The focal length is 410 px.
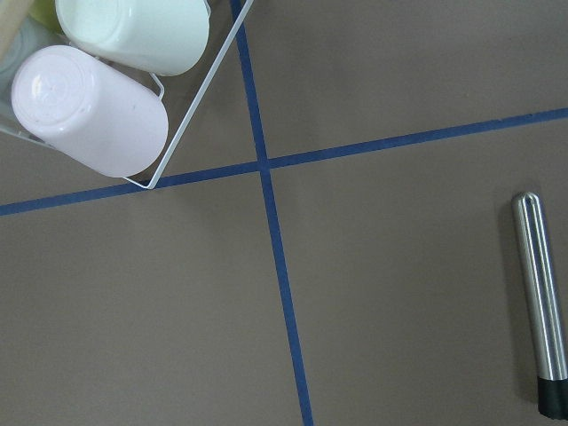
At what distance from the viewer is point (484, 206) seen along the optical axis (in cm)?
40.1

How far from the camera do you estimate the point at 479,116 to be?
403 mm

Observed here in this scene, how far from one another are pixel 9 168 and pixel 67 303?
14.7 cm

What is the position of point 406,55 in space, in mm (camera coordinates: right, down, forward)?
(120, -157, 405)

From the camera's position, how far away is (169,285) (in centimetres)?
40.4

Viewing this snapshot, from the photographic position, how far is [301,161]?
1.327 feet

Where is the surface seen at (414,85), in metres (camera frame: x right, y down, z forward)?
(0.128, -0.127, 0.404)

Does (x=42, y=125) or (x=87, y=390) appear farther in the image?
(x=87, y=390)

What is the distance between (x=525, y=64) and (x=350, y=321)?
0.30 m

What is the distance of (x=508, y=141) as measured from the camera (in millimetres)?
402

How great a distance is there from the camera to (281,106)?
40.6 cm

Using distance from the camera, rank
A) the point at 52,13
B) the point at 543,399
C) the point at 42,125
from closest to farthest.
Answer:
the point at 42,125 → the point at 52,13 → the point at 543,399

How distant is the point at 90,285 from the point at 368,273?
0.892ft

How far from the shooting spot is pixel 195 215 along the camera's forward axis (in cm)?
40.5

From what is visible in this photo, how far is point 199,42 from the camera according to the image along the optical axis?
1.015 feet

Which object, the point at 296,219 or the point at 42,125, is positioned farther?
the point at 296,219

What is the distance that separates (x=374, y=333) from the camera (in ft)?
1.31

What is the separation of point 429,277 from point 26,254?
1.300ft

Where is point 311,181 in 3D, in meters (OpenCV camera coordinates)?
(0.027, -0.033, 0.404)

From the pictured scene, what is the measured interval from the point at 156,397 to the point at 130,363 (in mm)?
42

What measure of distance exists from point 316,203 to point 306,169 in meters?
0.04

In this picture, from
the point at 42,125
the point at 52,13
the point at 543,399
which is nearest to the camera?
the point at 42,125
